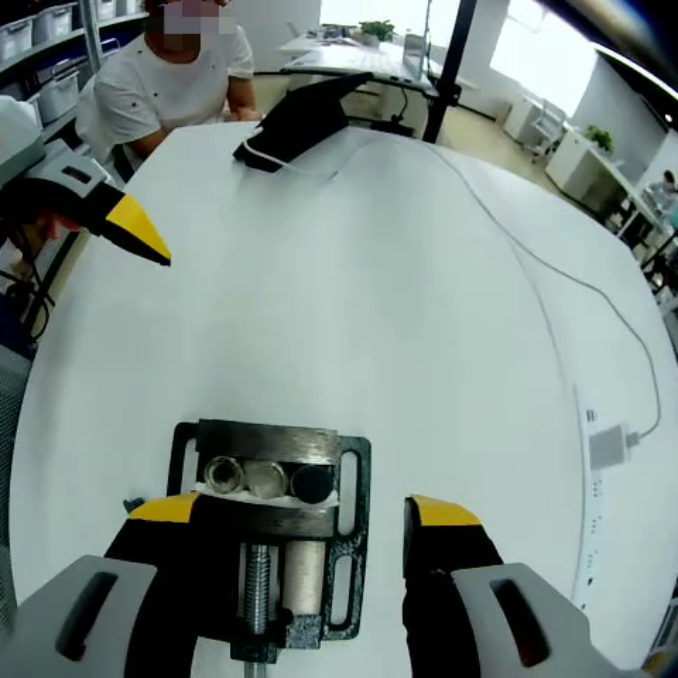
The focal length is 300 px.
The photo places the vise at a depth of 158 mm.
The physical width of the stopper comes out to 20 mm.
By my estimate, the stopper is 130 mm from the camera.
